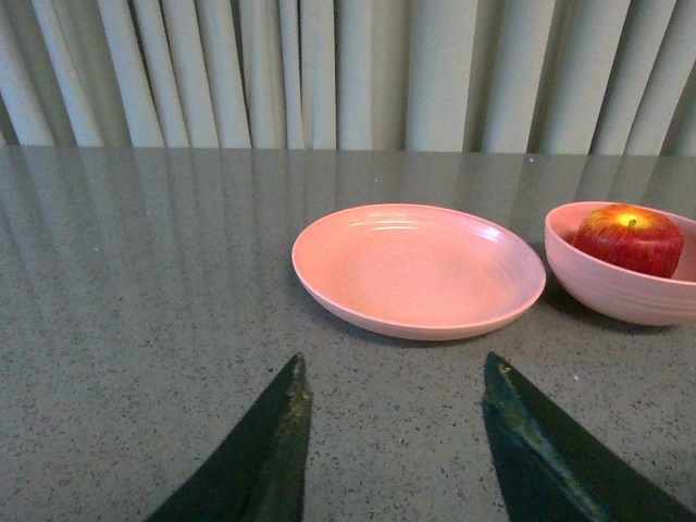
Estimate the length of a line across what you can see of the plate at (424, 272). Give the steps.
Actual size ≈ 18.4 cm
Edges: (292, 256), (542, 287)
Apparent size = √((542 - 292)² + (287 - 256)²) = 252 px
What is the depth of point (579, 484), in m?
0.062
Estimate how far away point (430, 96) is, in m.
0.678
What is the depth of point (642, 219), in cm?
32.0
